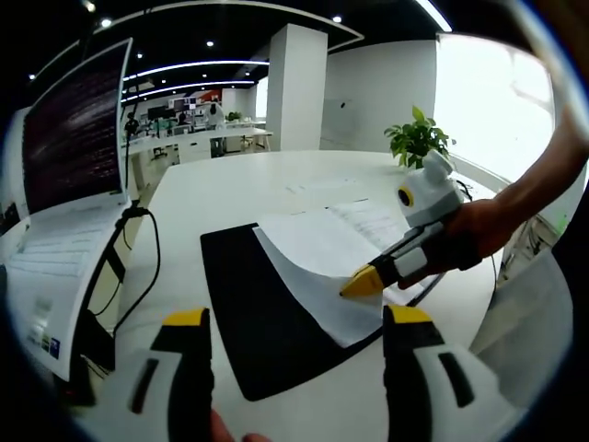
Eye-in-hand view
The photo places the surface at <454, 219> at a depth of 0.16m.
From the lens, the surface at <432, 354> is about 0.05m away.
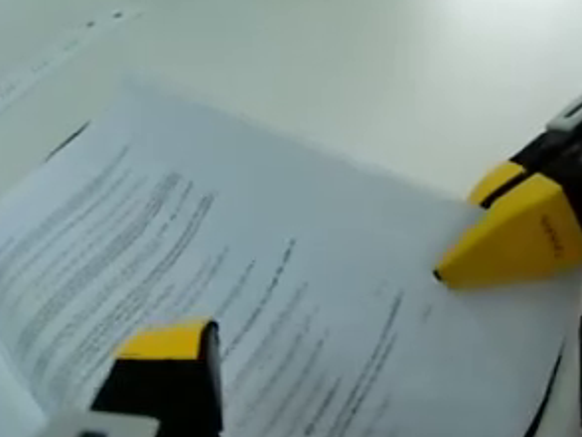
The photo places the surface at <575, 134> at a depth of 0.12m.
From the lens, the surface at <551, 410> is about 0.14m away.
